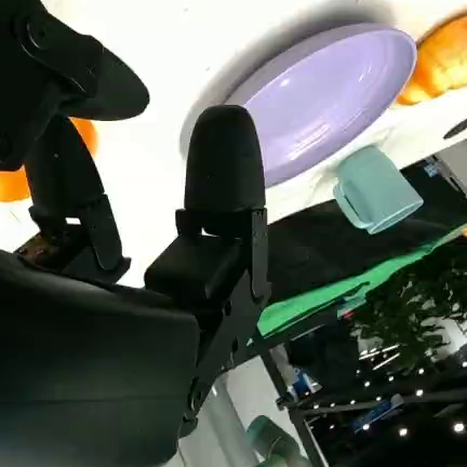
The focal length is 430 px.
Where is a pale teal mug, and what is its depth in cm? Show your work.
Location: (374, 195)
Endpoints: (345, 213), (398, 169)
Size in pixels = √((398 − 345)² + (213 − 169)²) = 69 px
True size ≈ 8.8 cm
Distance = focal length × true size ÷ size in pixels = 430 × 8.8 ÷ 69 = 54.8 cm
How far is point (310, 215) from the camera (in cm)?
100.6
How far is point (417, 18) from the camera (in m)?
0.33
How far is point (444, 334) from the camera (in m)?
4.18
